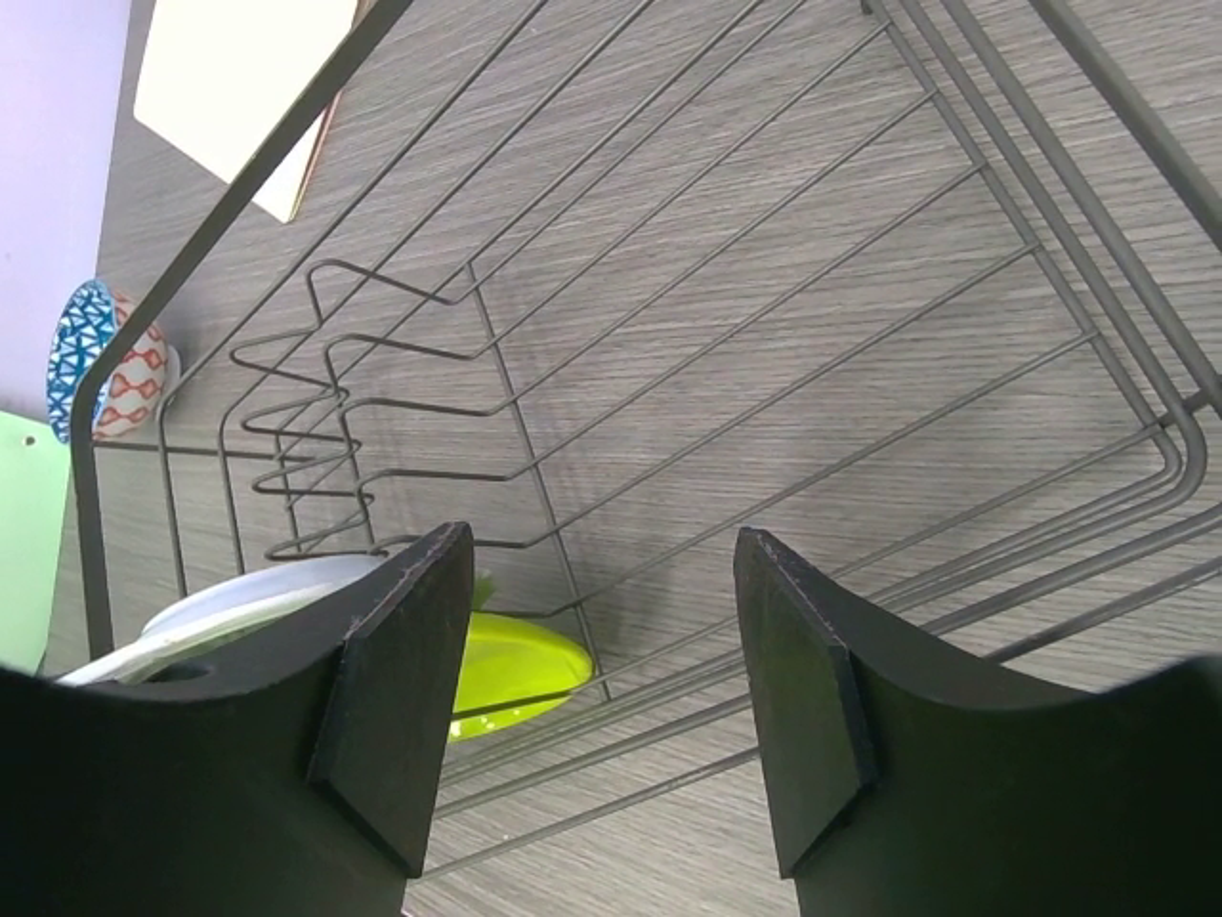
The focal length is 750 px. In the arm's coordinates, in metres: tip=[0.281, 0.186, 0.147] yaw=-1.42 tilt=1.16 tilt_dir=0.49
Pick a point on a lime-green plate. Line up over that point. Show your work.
Lime-green plate: at (516, 660)
Spot straight below the gripper: (838, 566)
Error right in the image ≈ -0.088 m
Error up in the image ≈ -0.032 m
Image right, in the arm's axes = (cos(yaw), sin(yaw)) = (cos(-1.42), sin(-1.42)) = (0.150, -0.989)
Image up, in the arm's axes = (-sin(yaw), cos(yaw)) = (0.989, 0.150)
Move = error right × image right + error up × image up = -0.088 × (0.150, -0.989) + (-0.032) × (0.989, 0.150) = (-0.045, 0.082) m
Goal = tip + move = (0.281, 0.186) + (-0.045, 0.082) = (0.236, 0.268) m
Distance to move = √((-0.045)² + 0.082²) = 0.094 m
Lined up to begin with (within 0.02 m)? 0.094 ≥ 0.02, so no
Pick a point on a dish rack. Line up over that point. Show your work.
Dish rack: at (631, 335)
Spot straight below the gripper: (838, 566)
Error right in the image ≈ -0.083 m
Error up in the image ≈ 0.095 m
Image right, in the arm's axes = (cos(yaw), sin(yaw)) = (cos(-1.42), sin(-1.42)) = (0.150, -0.989)
Image up, in the arm's axes = (-sin(yaw), cos(yaw)) = (0.989, 0.150)
Move = error right × image right + error up × image up = -0.083 × (0.150, -0.989) + 0.095 × (0.989, 0.150) = (0.082, 0.096) m
Goal = tip + move = (0.281, 0.186) + (0.082, 0.096) = (0.363, 0.282) m
Distance to move = √(0.082² + 0.096²) = 0.126 m
Lined up to begin with (within 0.02 m)? 0.126 ≥ 0.02, so no
